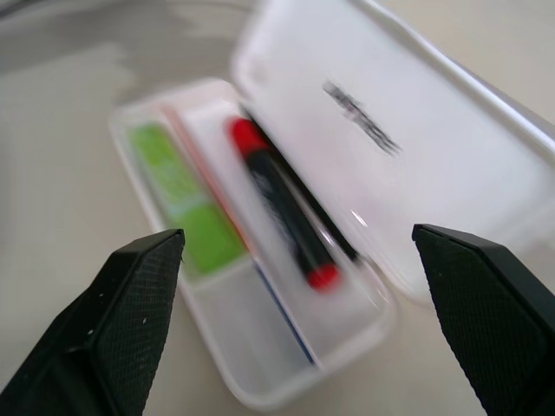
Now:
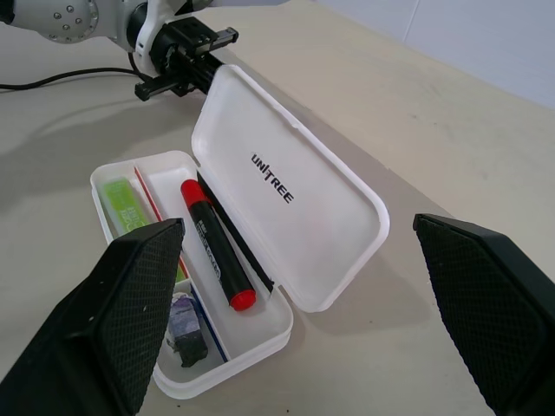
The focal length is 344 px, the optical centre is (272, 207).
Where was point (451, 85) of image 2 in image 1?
out of view
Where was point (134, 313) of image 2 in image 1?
on the gripper
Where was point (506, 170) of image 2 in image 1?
out of view
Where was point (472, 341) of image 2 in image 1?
on the gripper
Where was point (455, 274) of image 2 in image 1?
on the gripper
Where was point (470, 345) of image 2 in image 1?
on the gripper
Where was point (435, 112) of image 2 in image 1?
out of view
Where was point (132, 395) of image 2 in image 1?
on the gripper
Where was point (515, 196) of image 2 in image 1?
out of view
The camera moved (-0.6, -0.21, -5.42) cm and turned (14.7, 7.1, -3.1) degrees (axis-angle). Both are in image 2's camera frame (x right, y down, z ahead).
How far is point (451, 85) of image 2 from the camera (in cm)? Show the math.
In image 1: out of view, so can't triangulate
Depth ≈ 58.2 cm
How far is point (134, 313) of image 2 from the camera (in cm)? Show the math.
In image 1: it moves with the camera, so can't triangulate
Depth ≈ 6.8 cm
